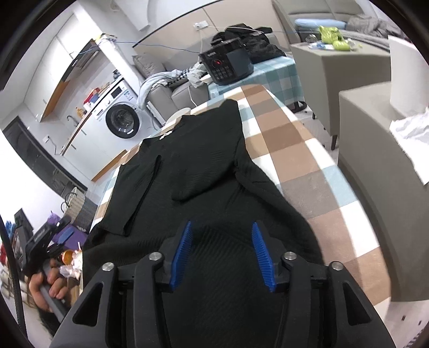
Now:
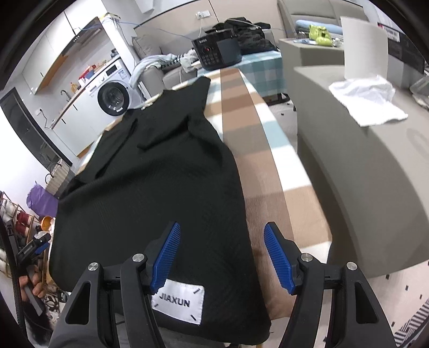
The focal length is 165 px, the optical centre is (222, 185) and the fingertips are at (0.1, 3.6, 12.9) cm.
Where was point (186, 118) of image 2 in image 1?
[231, 164]
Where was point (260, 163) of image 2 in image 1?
[333, 227]
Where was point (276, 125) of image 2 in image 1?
[337, 171]
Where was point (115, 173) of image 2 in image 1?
[153, 236]
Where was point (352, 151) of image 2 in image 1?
[407, 198]
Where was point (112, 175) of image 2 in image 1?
[150, 238]
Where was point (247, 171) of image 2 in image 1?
[321, 238]
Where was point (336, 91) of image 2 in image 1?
[397, 134]
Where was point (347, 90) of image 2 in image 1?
[406, 132]
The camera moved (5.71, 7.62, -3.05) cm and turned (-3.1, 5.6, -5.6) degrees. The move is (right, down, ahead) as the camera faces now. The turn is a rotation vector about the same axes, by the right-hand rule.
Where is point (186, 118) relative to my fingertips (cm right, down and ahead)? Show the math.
In image 1: (231, 164)
Lens distortion: too large to triangulate
Depth by eye ≈ 27.5 cm
Right of the camera ≈ -6.5 cm
Down from the camera ≈ -12.1 cm
Offset = (right, down, depth) − fingertips = (-6.5, -12.1, 27.5) − (0.1, 3.6, 12.9) = (-6.6, -15.7, 14.6) cm
Would the fingertips close on that exact spot? no
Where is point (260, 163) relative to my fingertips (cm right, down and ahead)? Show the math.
In image 1: (333, 227)
Lens distortion: too large to triangulate
Depth by eye ≈ 19.3 cm
Right of the camera ≈ 4.6 cm
Down from the camera ≈ -2.6 cm
Offset = (right, down, depth) − fingertips = (4.6, -2.6, 19.3) − (0.1, 3.6, 12.9) = (4.5, -6.2, 6.4) cm
Would the fingertips close on that exact spot? no
